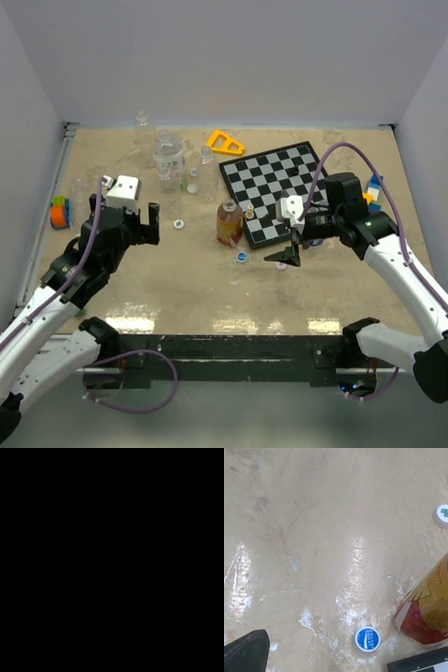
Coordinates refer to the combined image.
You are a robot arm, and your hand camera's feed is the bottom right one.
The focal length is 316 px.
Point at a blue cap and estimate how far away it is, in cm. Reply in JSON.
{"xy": [369, 639], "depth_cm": 35.2}
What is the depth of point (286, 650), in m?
0.346
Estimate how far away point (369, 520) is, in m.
0.417
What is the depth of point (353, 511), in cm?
41.7
